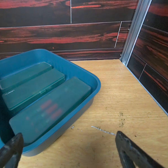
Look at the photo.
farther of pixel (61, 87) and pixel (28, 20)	Pixel (28, 20)
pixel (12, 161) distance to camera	72 mm
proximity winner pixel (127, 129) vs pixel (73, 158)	Pixel (73, 158)
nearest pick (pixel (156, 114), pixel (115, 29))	Pixel (156, 114)
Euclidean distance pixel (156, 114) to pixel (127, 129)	100 mm
